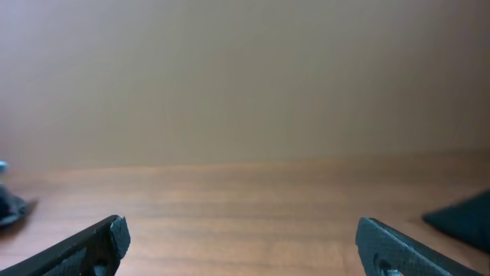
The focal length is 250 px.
1. Could you estimate how far the black fabric at [462, 219] is from the fingertips of the gripper?
It measures 16.2 inches.
